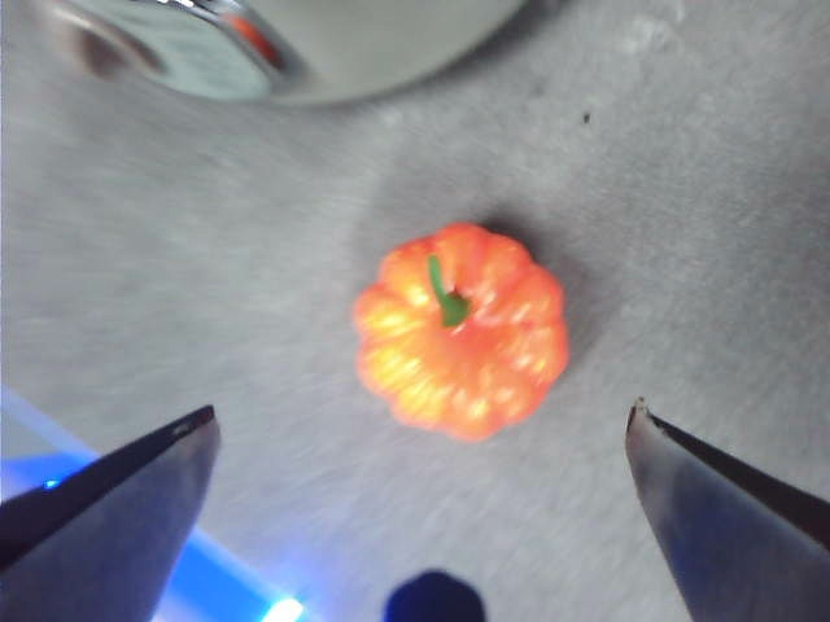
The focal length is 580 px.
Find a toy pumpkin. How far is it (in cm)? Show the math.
Pixel: (461, 331)
Endpoints: (385, 257), (536, 408)
Size in the image = √((536 − 385)² + (408 − 257)²) = 214 px
Actual size ≈ 8.1 cm
Depth = focal length × actual size / size in the image = 580 × 8.1 / 214 = 22.0 cm
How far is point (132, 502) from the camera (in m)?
0.079
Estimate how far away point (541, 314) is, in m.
0.212
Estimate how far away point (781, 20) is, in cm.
24.6
